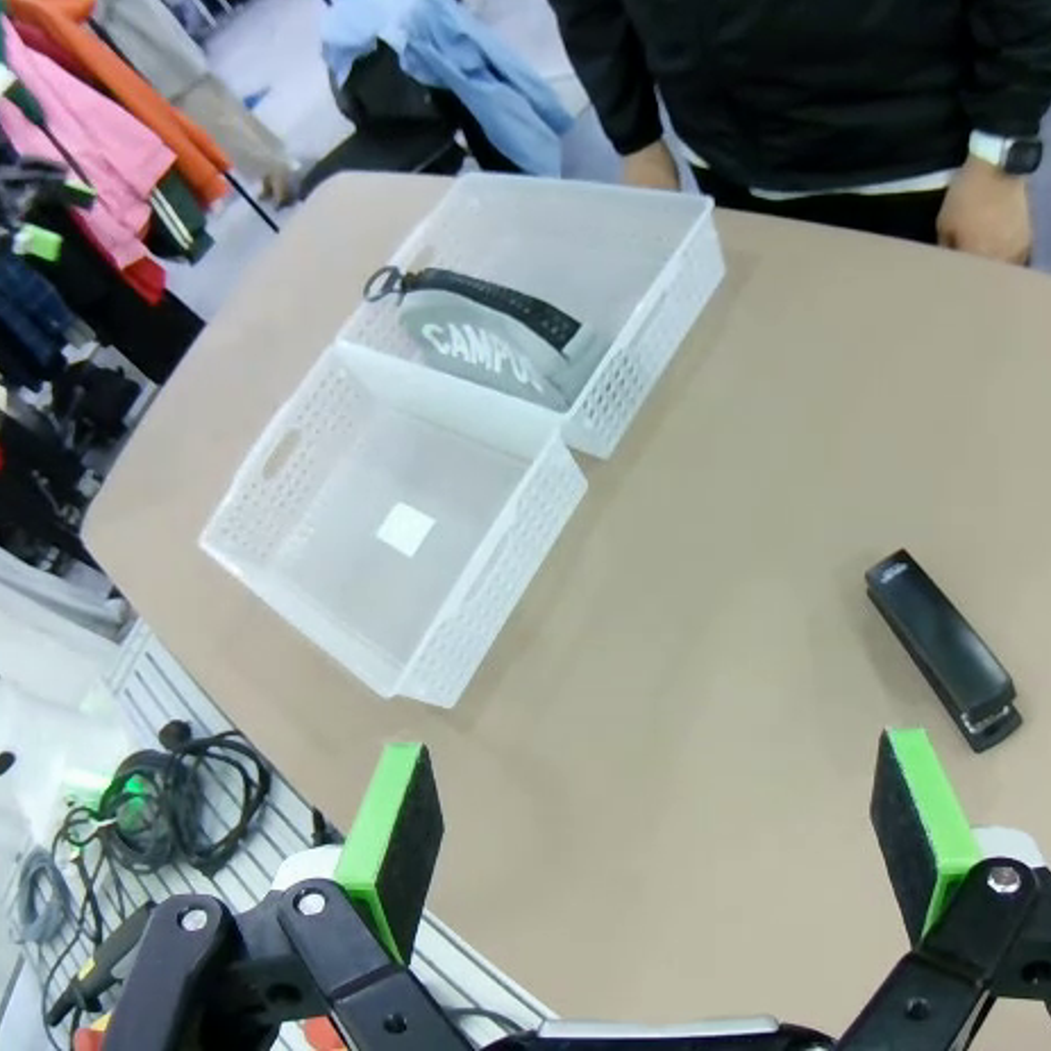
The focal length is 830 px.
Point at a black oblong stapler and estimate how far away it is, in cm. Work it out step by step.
Pixel: (938, 636)
Edge pixels: (918, 666), (973, 629)
Size in the image = sqrt((973 - 918)**2 + (666 - 629)**2) = 66 px
Actual size ~ 3.4 cm
Depth = focal length * actual size / size in the image = 830 * 3.4 / 66 = 42.8 cm
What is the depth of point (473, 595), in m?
0.528
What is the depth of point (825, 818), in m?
0.438
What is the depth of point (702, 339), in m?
0.629
